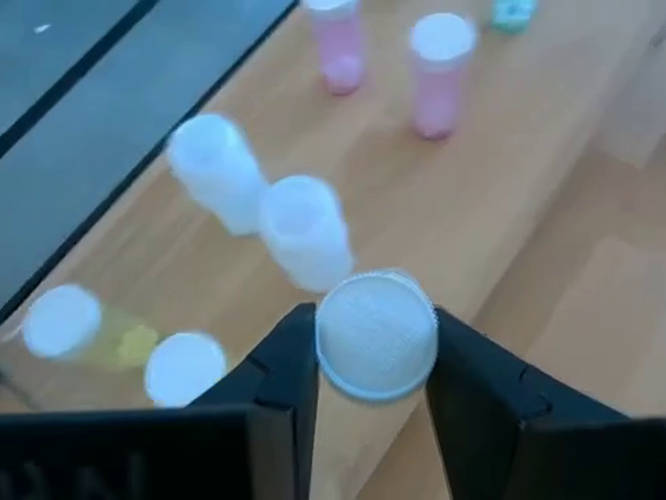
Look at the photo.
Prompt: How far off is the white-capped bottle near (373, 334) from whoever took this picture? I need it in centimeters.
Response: I'd estimate 9.6 cm.

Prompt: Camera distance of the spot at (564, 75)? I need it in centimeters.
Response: Maybe 24.7 cm.

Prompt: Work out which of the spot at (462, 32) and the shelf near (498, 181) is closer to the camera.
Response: Pretty sure it's the spot at (462, 32).

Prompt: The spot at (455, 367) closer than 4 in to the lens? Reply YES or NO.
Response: YES.

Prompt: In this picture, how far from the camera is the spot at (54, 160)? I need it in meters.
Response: About 1.391 m from the camera.

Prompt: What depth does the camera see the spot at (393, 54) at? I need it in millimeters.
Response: 265 mm from the camera.

